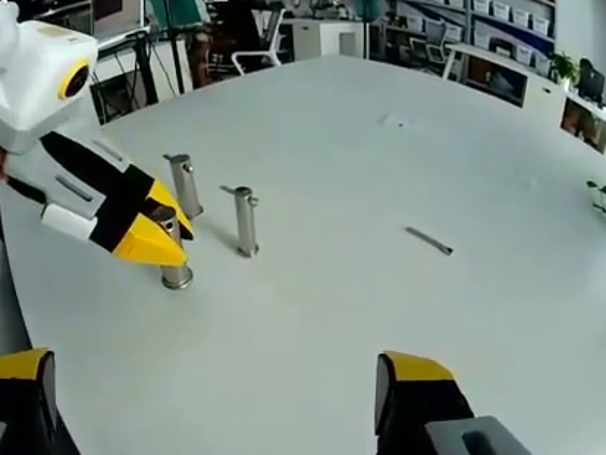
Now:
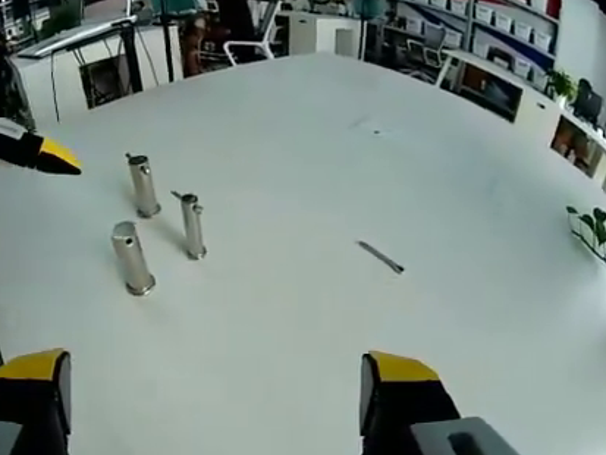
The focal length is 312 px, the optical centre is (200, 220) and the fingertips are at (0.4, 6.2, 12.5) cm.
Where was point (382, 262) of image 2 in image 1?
[430, 245]
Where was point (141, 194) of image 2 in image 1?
[182, 194]
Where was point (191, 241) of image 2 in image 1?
[243, 237]
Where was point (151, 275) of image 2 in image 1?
[189, 269]
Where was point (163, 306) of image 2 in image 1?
[208, 301]
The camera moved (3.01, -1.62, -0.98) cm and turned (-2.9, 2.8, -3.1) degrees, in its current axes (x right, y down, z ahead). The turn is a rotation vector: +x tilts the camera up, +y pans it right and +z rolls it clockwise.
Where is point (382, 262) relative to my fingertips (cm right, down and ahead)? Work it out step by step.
Same point in image 1: (430, 245)
Lens distortion: too large to triangulate
Estimated depth ≈ 25.4 cm
Right of the camera ≈ 17.0 cm
Down from the camera ≈ 3.9 cm
From the fingertips = (right, down, depth) - fingertips = (17.0, 3.9, 25.4) - (0.4, 6.2, 12.5) = (16.6, -2.3, 12.9) cm
Is that point where the fingertips would close? no
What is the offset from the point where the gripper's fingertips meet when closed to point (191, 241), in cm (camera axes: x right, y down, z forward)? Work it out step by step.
Same point in image 1: (243, 237)
Lens distortion: small
Corrected for the turn = (243, 237) rotated by (2.9, -2.8, 3.1) degrees = (227, 223)
Parallax in x = 227 - 191 = 36 px
Pixels from centre = 227 - 200 = 27 px
Depth = (focal length · move right - pixels from centre · move ahead) / parallax = (312 · 3.01 - 27 · (-0.98)) / 36 = (939.12 - (-26.46)) / 36 = 965.58 / 36 = 26.8 cm
Right of the camera = (x - centre x) · depth / focal length = (191 - 200) · 26.8 / 312 = -0.8 cm
Down from the camera = (y - centre y) · depth / focal length = (241 - 220) · 26.8 / 312 = 1.8 cm
From the fingertips = (right, down, depth) - fingertips = (-0.8, 1.8, 26.8) - (0.4, 6.2, 12.5) = (-1.2, -4.4, 14.3) cm
Is that point where the fingertips would close? no
